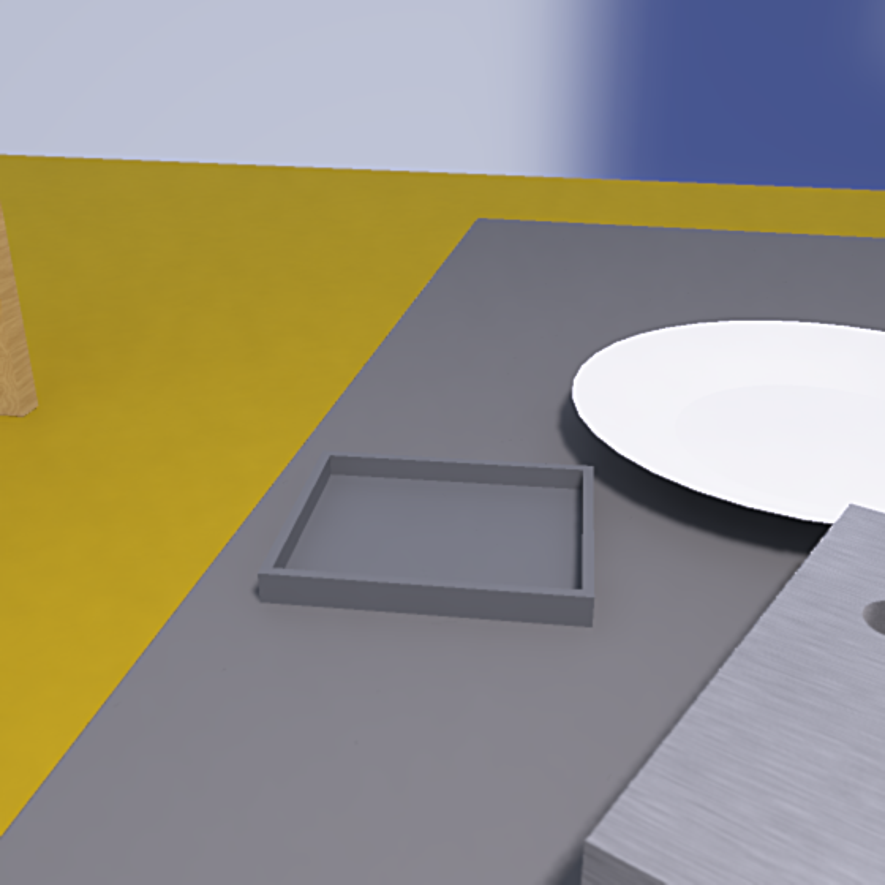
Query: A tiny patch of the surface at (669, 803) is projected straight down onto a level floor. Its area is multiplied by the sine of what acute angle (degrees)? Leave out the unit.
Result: 90
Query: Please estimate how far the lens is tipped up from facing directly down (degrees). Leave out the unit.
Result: 65
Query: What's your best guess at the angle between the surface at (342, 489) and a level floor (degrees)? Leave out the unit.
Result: 0
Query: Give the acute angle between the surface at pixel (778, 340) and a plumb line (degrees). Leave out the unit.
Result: 66
